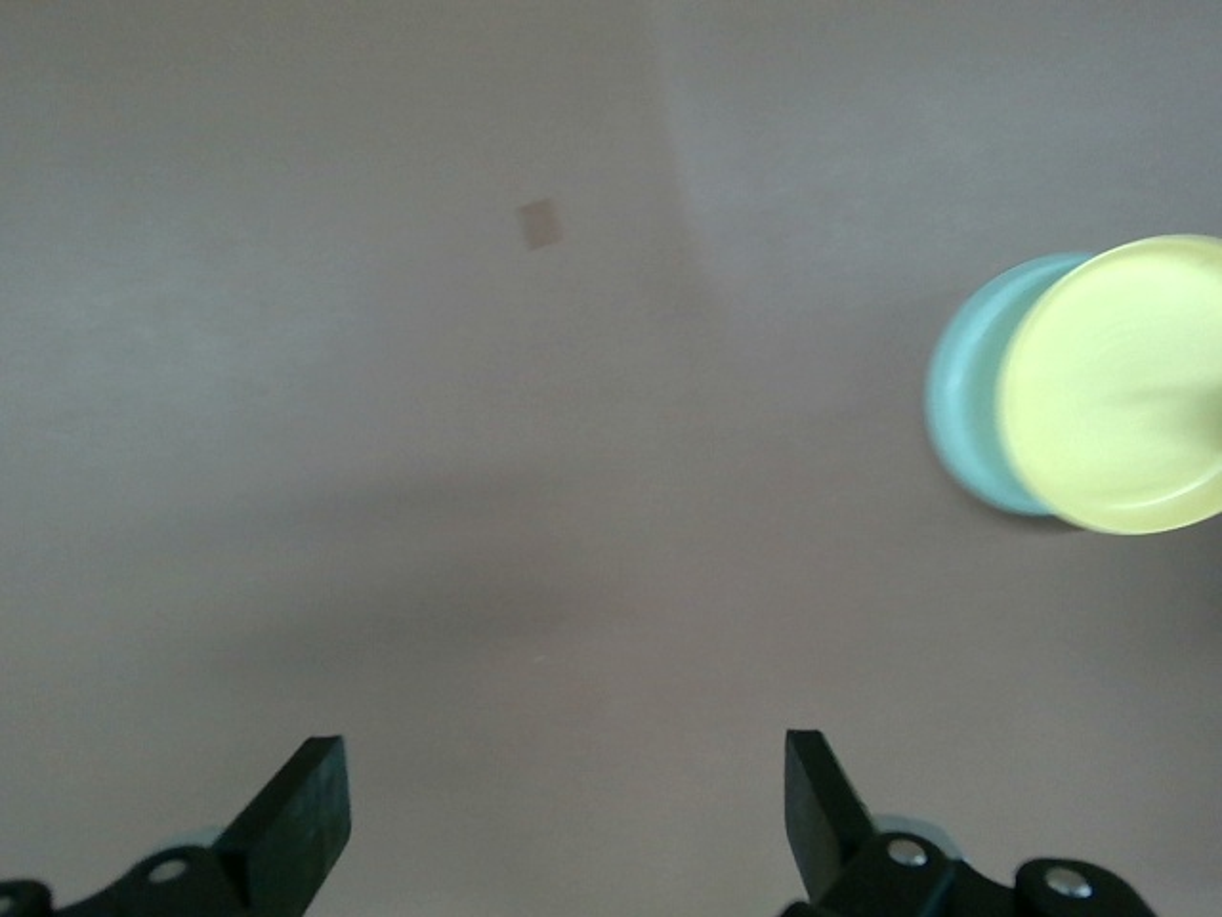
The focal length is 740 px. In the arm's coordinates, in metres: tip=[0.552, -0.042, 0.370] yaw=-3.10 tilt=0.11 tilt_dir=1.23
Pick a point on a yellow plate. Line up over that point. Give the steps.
Yellow plate: pixel (1110, 390)
Spot straight below the gripper: (624, 454)
Offset right in the picture ≈ 0.282 m
Offset up in the picture ≈ 0.050 m
Picture right, in the arm's axes = (cos(yaw), sin(yaw)) = (cos(-3.10), sin(-3.10)) = (-0.999, -0.042)
Picture up, in the arm's axes = (-sin(yaw), cos(yaw)) = (0.042, -0.999)
Move = offset right × picture right + offset up × picture up = 0.282 × (-0.999, -0.042) + 0.050 × (0.042, -0.999) = (-0.280, -0.062) m
Goal = tip + move = (0.552, -0.042) + (-0.280, -0.062) = (0.272, -0.104) m
Length of the move = √((-0.280)² + (-0.062)²) = 0.287 m
Lined up before moving (within 0.02 m)? 0.287 ≥ 0.02, so no
